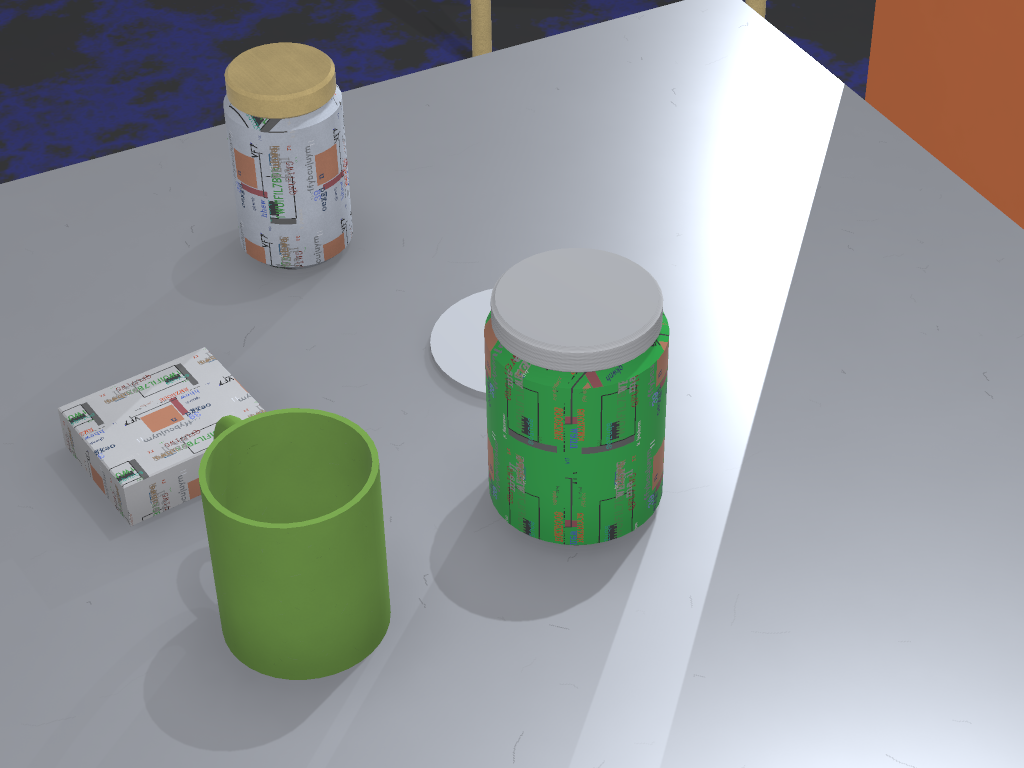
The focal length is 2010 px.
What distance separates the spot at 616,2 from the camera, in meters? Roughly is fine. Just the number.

3.01

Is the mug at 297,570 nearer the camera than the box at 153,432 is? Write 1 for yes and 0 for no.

1

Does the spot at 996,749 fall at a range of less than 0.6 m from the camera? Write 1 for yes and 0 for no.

0

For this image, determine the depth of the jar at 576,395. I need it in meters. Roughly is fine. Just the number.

0.91

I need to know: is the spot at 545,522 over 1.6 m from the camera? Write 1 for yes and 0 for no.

0

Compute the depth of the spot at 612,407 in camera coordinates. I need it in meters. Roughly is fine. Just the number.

0.92

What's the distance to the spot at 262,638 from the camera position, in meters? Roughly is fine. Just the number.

0.90

